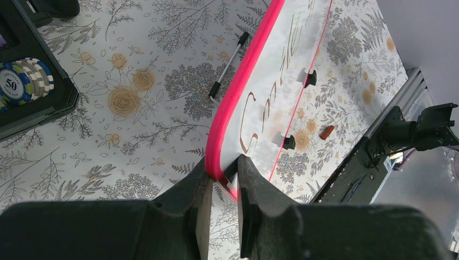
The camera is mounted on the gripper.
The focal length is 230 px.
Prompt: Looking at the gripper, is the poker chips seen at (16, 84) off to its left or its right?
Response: left

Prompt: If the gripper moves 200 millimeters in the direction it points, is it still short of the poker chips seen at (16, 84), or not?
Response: no

